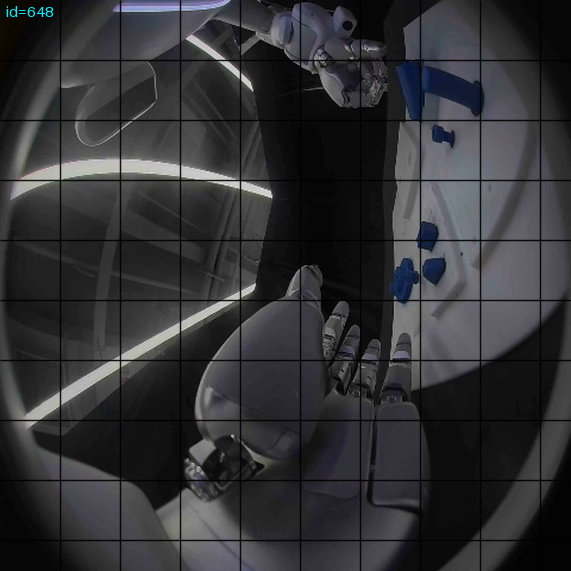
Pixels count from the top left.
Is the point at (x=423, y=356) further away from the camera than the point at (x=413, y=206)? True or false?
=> false
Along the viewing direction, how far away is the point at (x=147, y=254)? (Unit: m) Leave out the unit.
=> 1.563
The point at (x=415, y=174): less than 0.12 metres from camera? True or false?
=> false
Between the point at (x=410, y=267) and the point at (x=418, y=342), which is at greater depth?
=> point at (x=410, y=267)
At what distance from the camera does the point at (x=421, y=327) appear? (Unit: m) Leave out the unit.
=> 0.147
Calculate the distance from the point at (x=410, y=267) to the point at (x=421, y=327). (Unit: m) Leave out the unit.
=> 0.088
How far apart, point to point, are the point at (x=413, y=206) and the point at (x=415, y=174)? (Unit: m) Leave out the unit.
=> 0.045
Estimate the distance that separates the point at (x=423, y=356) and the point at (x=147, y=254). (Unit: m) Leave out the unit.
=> 2.412
